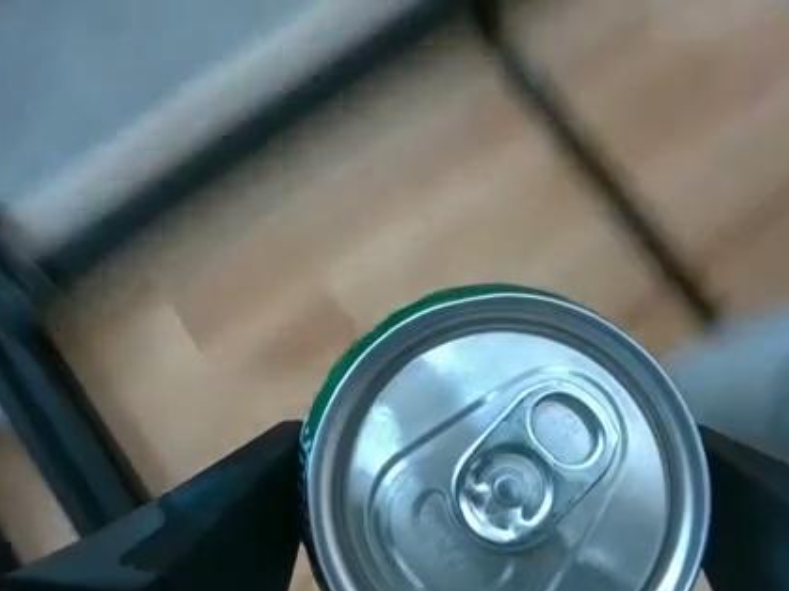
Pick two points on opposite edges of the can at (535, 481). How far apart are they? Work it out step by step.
Physical span ~ 5.5 cm
Edge pixels: (302, 481), (707, 481)
Apparent span = 707 - 302 = 405 px
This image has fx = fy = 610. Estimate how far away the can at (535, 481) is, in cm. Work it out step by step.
Depth = focal length * physical span / apparent span = 610 * 5.5 / 405 = 8.3 cm
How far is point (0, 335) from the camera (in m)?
0.219
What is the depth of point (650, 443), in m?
0.084
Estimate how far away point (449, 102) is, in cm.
25.1
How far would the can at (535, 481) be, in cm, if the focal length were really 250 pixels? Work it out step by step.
Depth = focal length * physical span / apparent span = 250 * 5.5 / 405 = 3.4 cm
